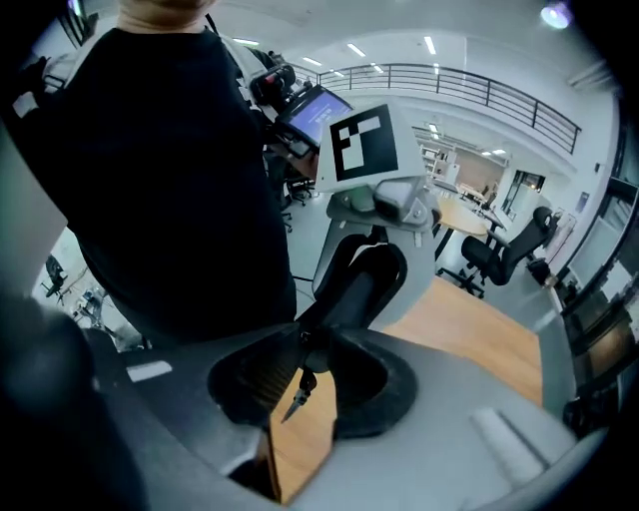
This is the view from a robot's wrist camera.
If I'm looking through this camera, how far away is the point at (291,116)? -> Around 181 mm.
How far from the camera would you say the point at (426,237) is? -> Around 108 mm.
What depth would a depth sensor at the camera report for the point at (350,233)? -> Around 144 mm.
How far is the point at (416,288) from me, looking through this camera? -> Around 110 mm.
